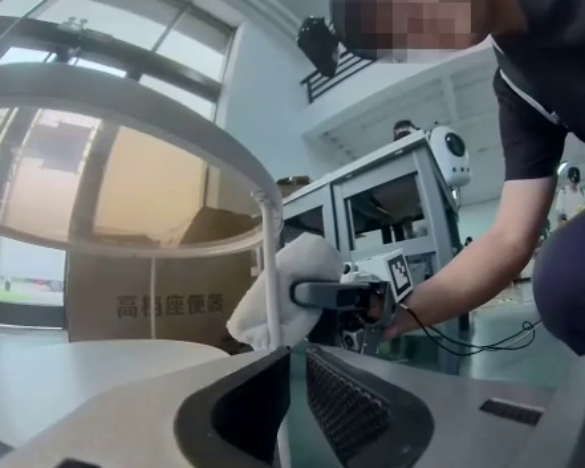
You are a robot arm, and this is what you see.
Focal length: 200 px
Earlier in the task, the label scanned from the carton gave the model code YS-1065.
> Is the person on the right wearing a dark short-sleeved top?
Yes, the person's top is dark and short-sleeved.
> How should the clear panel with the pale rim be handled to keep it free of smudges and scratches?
Hold it by its rim and wipe it gently with something soft.
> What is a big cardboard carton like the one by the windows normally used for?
It is normally used for packing, storing and shipping goods.
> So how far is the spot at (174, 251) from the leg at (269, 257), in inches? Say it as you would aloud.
nineteen inches
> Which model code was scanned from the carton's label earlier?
The model code scanned earlier was YS-1065.
